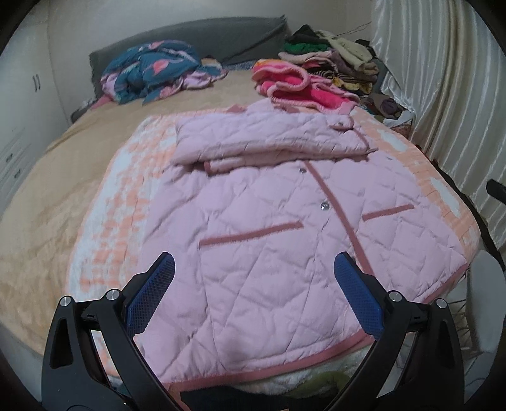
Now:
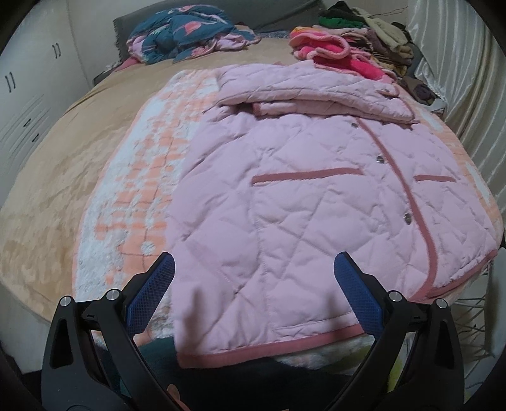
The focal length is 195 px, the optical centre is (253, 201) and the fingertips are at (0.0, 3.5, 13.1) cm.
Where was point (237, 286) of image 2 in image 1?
[190, 333]
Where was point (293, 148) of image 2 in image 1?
[237, 208]
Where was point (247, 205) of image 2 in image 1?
[195, 266]
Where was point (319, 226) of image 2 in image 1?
[254, 283]
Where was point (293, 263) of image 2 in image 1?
[232, 314]
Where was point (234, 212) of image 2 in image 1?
[185, 273]
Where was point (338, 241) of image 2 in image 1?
[272, 295]
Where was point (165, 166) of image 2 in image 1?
[132, 227]
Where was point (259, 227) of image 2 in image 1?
[206, 285]
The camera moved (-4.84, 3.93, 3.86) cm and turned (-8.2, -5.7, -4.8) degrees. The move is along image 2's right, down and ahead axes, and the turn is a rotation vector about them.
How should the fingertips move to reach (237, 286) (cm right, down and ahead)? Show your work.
Match in image 1: (190, 333)
Lens distortion: too large to triangulate
Depth by eye ≈ 16.1 cm
Right of the camera ≈ -1.4 cm
Down from the camera ≈ 7.6 cm
From the fingertips = (right, down, depth) - fingertips = (-1.4, 7.6, 16.1) - (0.0, 3.5, 13.1) = (-1.4, 4.1, 3.0) cm
Between the fingers? no
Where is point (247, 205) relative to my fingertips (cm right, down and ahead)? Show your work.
Match in image 1: (195, 266)
Lens distortion: too large to triangulate
Depth by eye ≈ 20.4 cm
Right of the camera = (x - centre x) · depth / focal length = (247 - 253) · 20.4 / 195 = -0.6 cm
Down from the camera = (y - centre y) · depth / focal length = (205 - 201) · 20.4 / 195 = 0.4 cm
From the fingertips = (right, down, depth) - fingertips = (-0.6, 0.4, 20.4) - (0.0, 3.5, 13.1) = (-0.6, -3.1, 7.3) cm
Between the fingers? no
